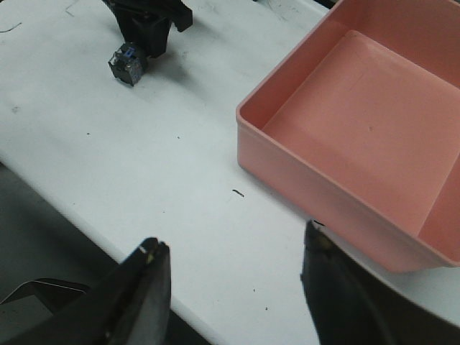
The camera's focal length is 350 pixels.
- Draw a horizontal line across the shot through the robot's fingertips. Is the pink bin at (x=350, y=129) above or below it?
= above
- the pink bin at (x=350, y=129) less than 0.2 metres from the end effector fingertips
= no
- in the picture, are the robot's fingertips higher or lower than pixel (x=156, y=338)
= higher
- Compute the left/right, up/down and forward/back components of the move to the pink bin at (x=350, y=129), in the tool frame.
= right 0.152 metres; down 0.047 metres; forward 0.346 metres
